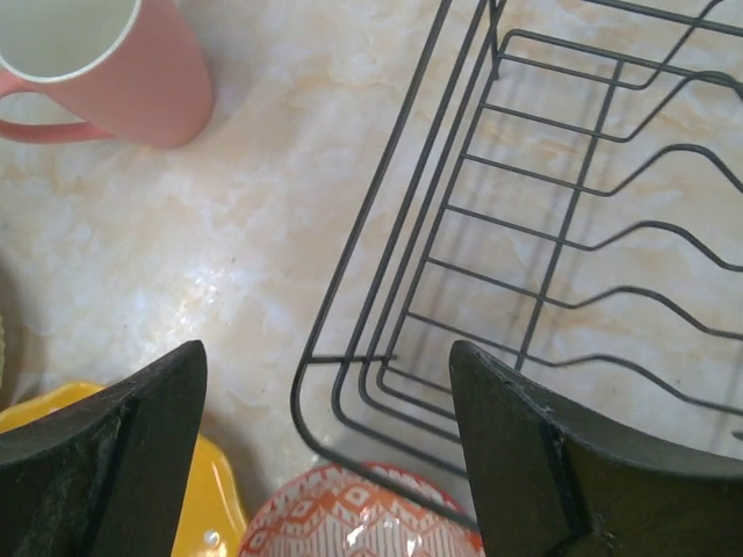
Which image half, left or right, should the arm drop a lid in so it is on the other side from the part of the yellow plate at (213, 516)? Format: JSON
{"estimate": "right"}
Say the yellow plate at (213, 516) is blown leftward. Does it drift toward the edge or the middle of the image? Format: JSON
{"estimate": "the edge"}
